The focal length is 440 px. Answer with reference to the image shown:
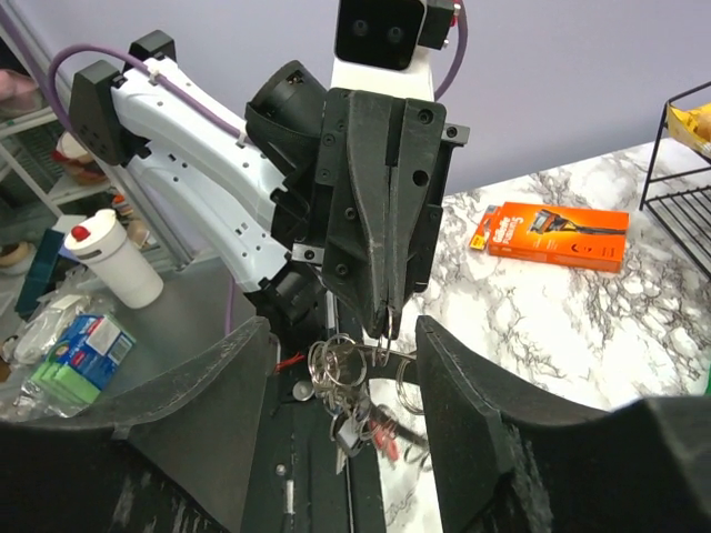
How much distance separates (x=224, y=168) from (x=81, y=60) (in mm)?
358

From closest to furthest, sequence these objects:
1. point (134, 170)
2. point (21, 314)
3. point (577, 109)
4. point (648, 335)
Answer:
1. point (134, 170)
2. point (648, 335)
3. point (577, 109)
4. point (21, 314)

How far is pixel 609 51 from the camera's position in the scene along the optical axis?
67.7cm

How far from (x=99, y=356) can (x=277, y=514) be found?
387 millimetres

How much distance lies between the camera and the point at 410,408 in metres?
0.51

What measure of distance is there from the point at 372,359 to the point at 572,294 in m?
0.49

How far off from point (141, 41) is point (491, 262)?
51.2 centimetres

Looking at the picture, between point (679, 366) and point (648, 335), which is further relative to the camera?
point (648, 335)

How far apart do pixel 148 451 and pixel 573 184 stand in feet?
2.58

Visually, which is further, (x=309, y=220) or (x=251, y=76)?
(x=251, y=76)

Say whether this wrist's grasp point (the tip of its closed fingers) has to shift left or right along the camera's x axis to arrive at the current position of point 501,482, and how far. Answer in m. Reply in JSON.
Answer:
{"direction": "right", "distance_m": 0.026}

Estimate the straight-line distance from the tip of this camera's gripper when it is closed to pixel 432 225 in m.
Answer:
0.11

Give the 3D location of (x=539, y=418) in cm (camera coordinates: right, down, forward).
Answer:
(2.6, 2.2, 6.3)

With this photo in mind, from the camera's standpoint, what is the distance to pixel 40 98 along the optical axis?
2.00m

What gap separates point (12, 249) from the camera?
2.41 m

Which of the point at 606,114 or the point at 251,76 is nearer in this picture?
the point at 251,76

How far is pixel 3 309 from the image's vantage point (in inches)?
83.33

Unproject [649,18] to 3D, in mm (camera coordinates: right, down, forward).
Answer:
(438, -378, 650)

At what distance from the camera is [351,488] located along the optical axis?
47.5cm

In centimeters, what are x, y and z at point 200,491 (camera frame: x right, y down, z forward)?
(-3.1, 4.3, 8.4)

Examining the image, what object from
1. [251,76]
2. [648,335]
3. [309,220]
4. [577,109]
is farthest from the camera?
[577,109]

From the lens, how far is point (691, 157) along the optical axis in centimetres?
69.8

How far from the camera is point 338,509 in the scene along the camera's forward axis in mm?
463

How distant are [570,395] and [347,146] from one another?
0.41 m

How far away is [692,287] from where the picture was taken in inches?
21.05

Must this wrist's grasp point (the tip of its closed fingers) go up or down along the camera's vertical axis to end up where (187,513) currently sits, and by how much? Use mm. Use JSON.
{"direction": "down", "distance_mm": 25}

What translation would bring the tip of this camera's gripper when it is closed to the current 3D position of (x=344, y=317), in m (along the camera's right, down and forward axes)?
(-0.014, 0.052, 0.501)
